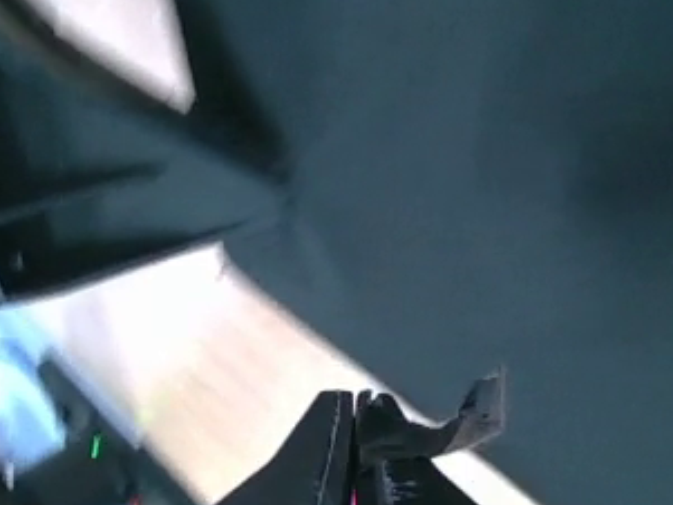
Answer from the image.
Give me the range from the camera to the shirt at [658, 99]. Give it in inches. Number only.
6.8

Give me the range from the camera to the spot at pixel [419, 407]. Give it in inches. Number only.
11.0

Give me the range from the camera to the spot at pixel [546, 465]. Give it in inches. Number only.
9.5

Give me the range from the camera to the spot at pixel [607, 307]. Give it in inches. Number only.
8.1

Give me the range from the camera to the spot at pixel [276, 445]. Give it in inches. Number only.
15.7

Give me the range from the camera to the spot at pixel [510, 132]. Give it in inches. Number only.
8.2

